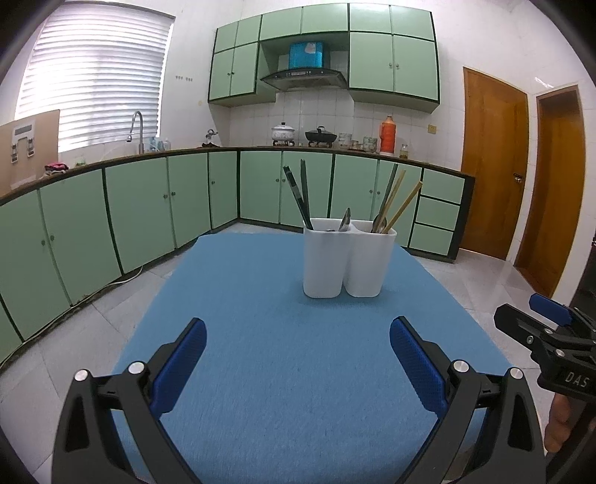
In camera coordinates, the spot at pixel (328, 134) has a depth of 185.3 centimetres.
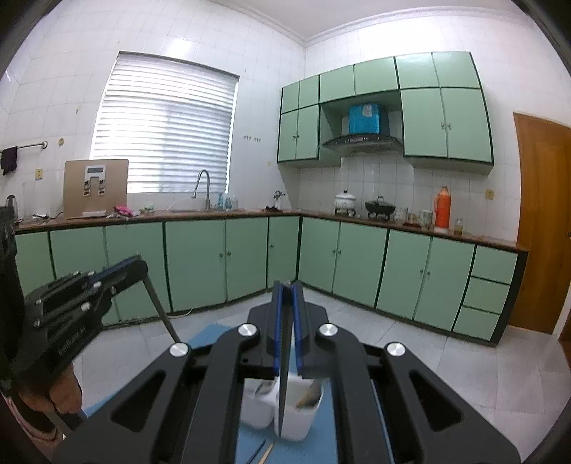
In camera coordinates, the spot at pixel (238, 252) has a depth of 176.8 centimetres.
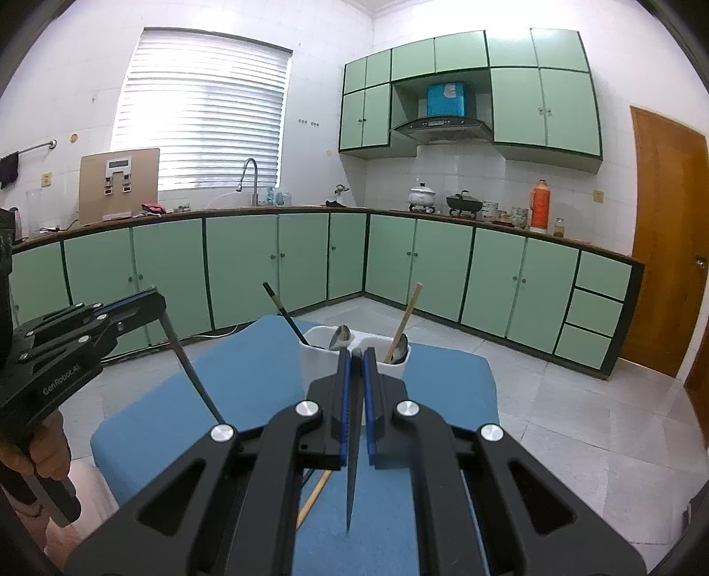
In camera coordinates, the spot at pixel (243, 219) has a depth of 147.0 centimetres.
